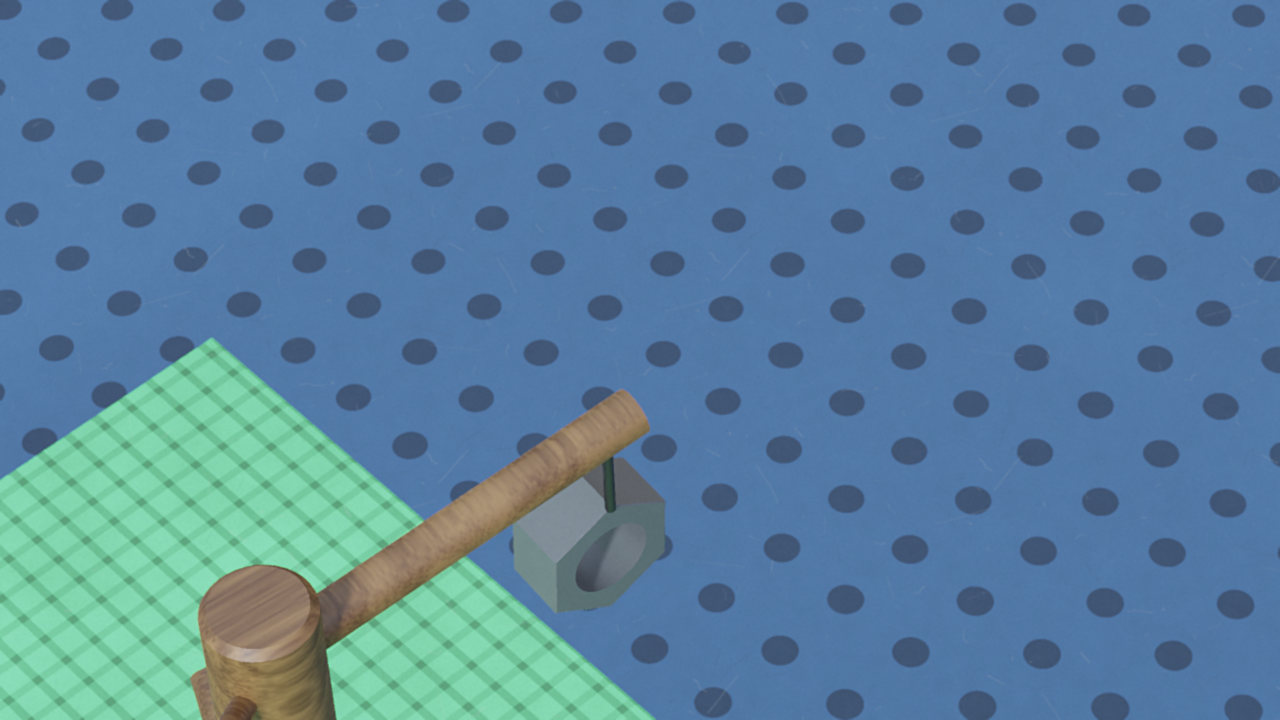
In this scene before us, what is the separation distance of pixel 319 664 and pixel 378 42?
184.1 cm

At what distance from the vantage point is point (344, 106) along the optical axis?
264.2cm

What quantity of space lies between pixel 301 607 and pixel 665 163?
1753 mm

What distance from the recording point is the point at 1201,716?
7.530ft

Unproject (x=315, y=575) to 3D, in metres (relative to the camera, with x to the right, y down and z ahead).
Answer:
(-0.123, 0.082, 1.502)

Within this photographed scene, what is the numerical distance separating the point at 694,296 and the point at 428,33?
302 mm

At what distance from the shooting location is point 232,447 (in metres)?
1.545

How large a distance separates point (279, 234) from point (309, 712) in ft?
5.615

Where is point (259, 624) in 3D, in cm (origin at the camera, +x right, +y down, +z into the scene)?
(-8.2, 5.7, 85.4)

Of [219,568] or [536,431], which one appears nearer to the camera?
[219,568]

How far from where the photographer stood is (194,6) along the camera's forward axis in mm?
2709

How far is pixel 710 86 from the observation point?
264.4cm

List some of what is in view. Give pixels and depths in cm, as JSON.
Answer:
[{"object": "nut", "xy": [590, 540], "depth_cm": 92.1}]

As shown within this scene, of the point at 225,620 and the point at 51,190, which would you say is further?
the point at 51,190

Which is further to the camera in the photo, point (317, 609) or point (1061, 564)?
point (1061, 564)

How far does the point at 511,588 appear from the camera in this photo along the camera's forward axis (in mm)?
2371

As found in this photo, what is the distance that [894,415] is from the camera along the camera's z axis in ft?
8.043

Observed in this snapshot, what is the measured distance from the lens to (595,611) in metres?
2.358
